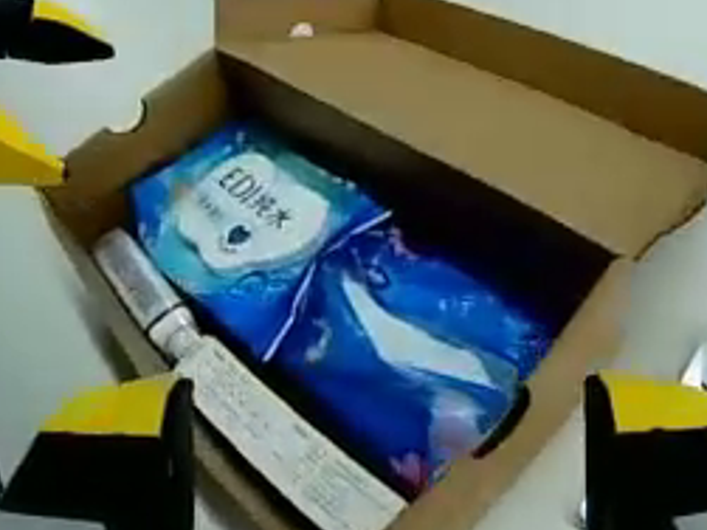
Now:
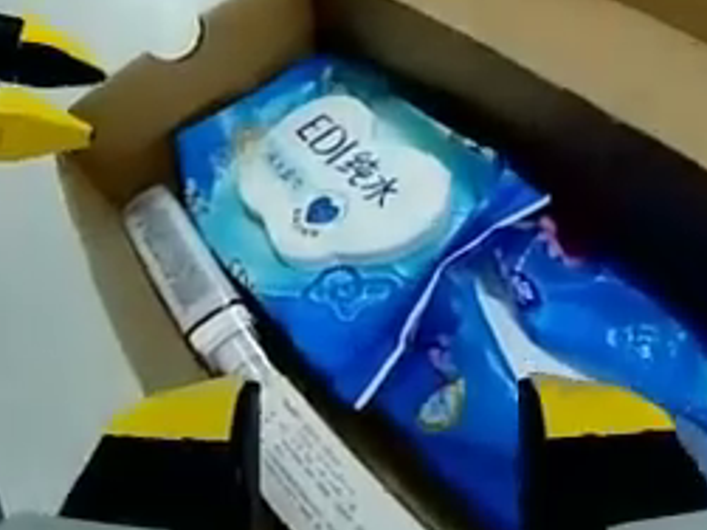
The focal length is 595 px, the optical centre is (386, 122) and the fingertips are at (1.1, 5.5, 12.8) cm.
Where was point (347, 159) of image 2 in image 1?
[255, 198]
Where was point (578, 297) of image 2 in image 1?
[418, 280]
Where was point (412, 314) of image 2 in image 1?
[298, 295]
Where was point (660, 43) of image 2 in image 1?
[499, 94]
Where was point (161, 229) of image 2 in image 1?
[122, 258]
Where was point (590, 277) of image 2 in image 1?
[426, 266]
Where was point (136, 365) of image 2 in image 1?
[106, 355]
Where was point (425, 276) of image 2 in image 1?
[306, 269]
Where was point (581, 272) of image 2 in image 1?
[420, 263]
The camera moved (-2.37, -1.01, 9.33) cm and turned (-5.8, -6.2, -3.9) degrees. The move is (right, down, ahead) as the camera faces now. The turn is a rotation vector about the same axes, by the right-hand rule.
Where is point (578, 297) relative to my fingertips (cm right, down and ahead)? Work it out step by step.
In image 1: (418, 280)
Lens distortion: too large to triangulate
Depth ≈ 18.2 cm
Right of the camera ≈ 6.3 cm
Down from the camera ≈ 5.8 cm
Offset = (right, down, depth) - fingertips = (6.3, 5.8, 18.2) - (1.1, 5.5, 12.8) = (5.2, 0.3, 5.4) cm
Would the fingertips close on that exact spot? no
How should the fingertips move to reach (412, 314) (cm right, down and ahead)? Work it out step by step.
In image 1: (298, 295)
Lens distortion: small
Corrected for the turn = (298, 295) rotated by (5.8, 6.2, 3.9) degrees = (355, 226)
Parallax in y = 226 - 314 = -88 px
Pixels from centre = 226 - 122 = 104 px
Depth = (focal length · move down - pixels from centre · move ahead) / parallax = (595 · (-1.01) - 104 · 9.33) / (-88) = (-600.95 - 970.32) / (-88) = -1571.27 / (-88) = 17.9 cm
Right of the camera ≈ 0.8 cm
Down from the camera ≈ 6.0 cm
Offset = (right, down, depth) - fingertips = (0.8, 6.0, 17.9) - (1.1, 5.5, 12.8) = (-0.3, 0.5, 5.1) cm
Would the fingertips close on that exact spot? no
